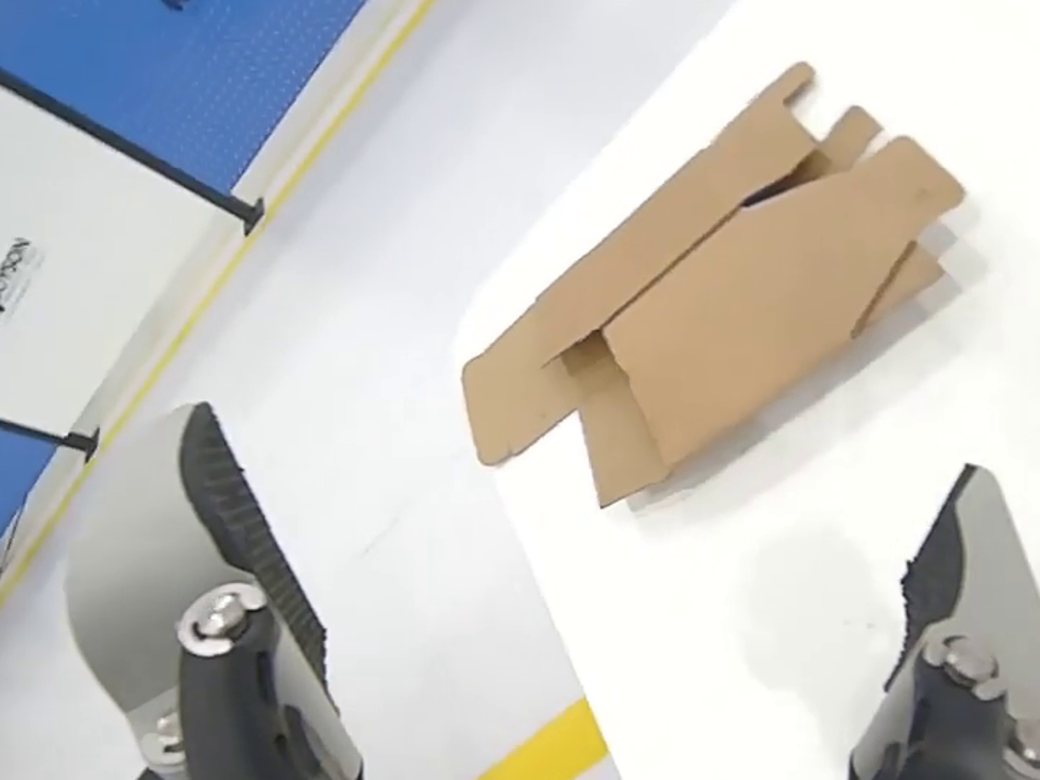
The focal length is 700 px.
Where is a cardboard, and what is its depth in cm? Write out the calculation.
Pixel: (776, 245)
Edges: (583, 428), (900, 138)
Span in the image = √((900 - 583)² + (428 - 138)²) = 430 px
Physical span ≈ 16.9 cm
Distance from the camera = focal length × physical span / span in the image = 700 × 16.9 / 430 = 27.5 cm
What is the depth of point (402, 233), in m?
1.78
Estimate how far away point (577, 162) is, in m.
1.42
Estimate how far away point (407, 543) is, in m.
1.36
